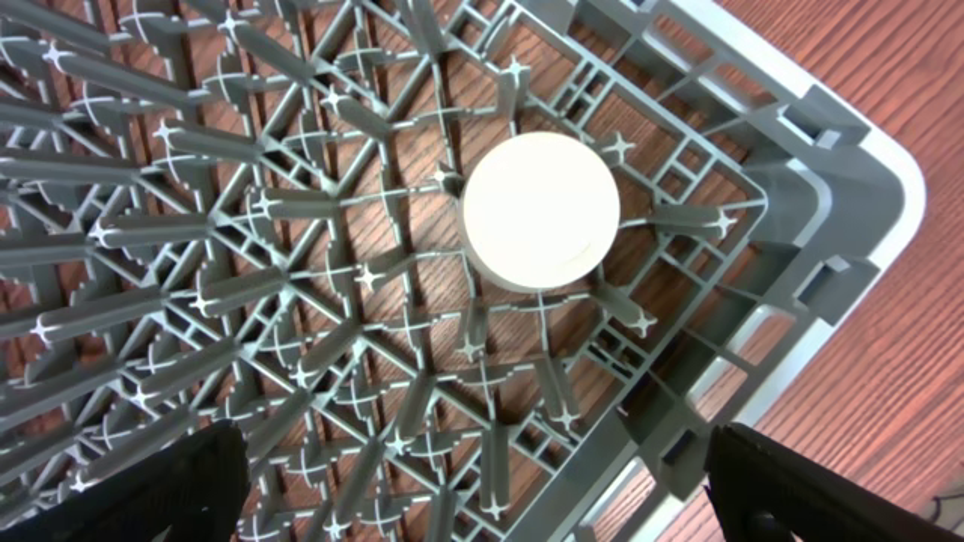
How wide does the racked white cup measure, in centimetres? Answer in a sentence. The physical width of the racked white cup comes out to 5.7 cm.
